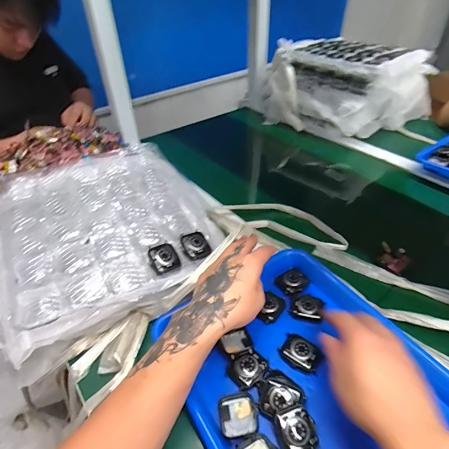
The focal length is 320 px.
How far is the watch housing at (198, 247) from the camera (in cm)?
45.0
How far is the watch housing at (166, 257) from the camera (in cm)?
43.3
